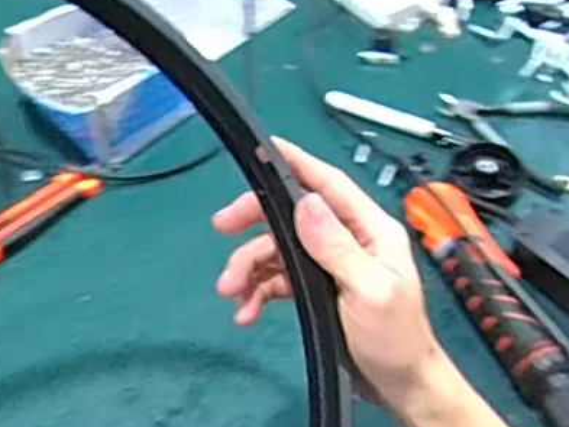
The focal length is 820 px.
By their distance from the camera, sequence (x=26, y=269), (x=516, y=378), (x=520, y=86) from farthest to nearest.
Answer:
(x=520, y=86) → (x=26, y=269) → (x=516, y=378)

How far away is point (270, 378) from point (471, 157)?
0.28 metres

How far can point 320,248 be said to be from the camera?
0.40 m

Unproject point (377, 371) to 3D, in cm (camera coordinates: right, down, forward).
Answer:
(4.7, 7.9, 41.1)

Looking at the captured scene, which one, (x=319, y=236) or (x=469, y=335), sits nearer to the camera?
(x=319, y=236)

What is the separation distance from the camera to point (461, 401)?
41.8 centimetres

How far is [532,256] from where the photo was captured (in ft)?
2.02

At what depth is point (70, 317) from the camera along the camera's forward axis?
24.85 inches

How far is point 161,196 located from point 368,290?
34.7cm

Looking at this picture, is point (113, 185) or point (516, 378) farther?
point (113, 185)

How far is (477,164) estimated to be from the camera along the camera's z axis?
69.9 centimetres

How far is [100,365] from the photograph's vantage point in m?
0.60

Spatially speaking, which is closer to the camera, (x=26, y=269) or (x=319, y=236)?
(x=319, y=236)

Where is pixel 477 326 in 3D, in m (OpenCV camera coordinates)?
(0.144, 0.084, 0.608)

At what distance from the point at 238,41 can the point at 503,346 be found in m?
0.44

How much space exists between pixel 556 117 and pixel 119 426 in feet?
1.54

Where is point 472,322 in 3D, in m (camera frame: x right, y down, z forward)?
(0.142, 0.081, 0.614)

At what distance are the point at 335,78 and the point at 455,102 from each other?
0.12 metres

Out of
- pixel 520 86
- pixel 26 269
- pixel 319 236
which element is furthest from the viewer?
pixel 520 86

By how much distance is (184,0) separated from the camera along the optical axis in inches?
35.32

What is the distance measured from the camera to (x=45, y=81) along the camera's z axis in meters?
0.74

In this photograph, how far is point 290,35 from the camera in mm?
861

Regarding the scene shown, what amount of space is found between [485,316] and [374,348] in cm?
21.5
